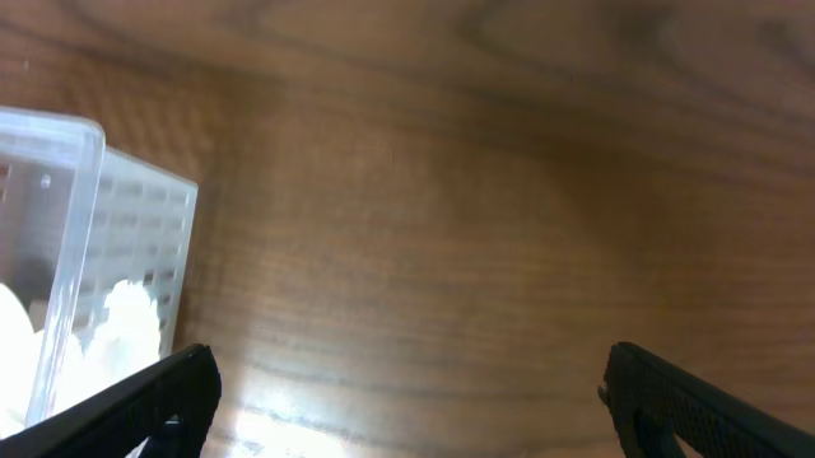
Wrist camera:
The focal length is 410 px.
**How much left-right adjustment before the fingers are lined up with the white container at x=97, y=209? I need it in cm. Round it. Spell it out.**
Left twelve centimetres

**How far ahead along the tool axis is the white container from the TCP? I need it in cm. Round it. Spell it out.**
Seven centimetres

